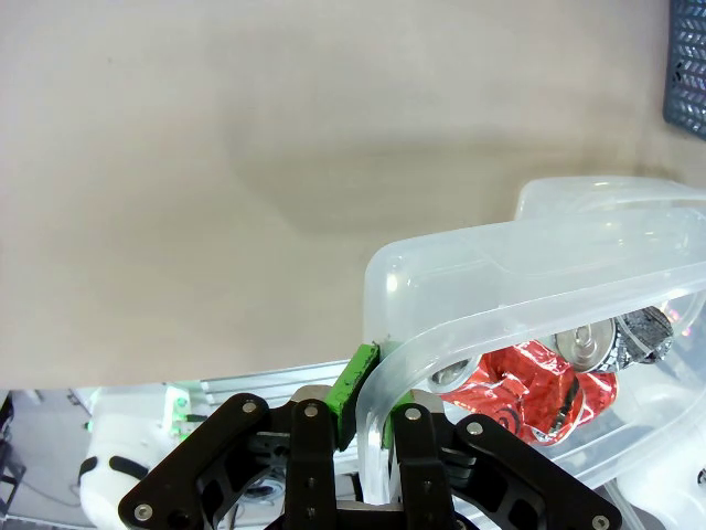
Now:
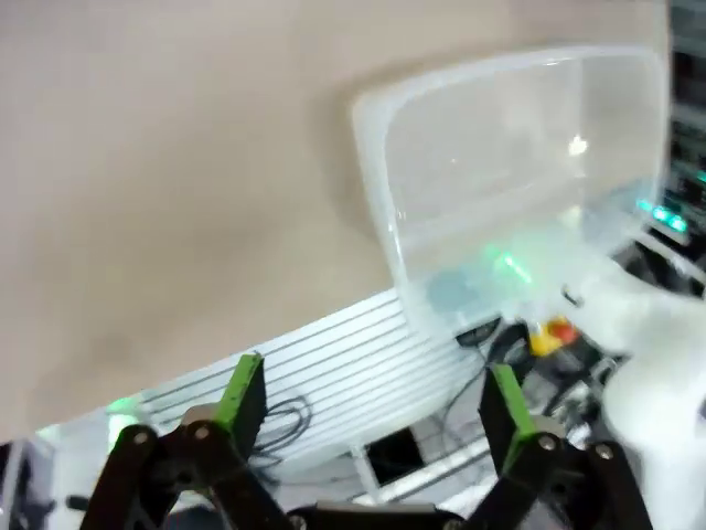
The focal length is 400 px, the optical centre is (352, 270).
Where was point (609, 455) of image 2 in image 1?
on the gripper
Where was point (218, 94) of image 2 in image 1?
[438, 144]
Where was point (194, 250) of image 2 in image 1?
[365, 263]
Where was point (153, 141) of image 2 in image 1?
[372, 162]
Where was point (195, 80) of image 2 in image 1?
[425, 125]
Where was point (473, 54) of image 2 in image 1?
[609, 171]
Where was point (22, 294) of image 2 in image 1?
[174, 252]
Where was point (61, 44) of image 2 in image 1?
[319, 38]
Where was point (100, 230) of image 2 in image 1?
[290, 220]
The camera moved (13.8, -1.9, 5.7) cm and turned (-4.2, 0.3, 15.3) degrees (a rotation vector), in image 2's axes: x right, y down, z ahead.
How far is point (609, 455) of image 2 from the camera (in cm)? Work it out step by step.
Match in image 1: it moves with the camera, so can't triangulate
Depth ≈ 8.5 cm
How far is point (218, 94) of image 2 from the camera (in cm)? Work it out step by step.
Match in image 1: (438, 144)
Lens distortion: too large to triangulate
Depth ≈ 26.9 cm
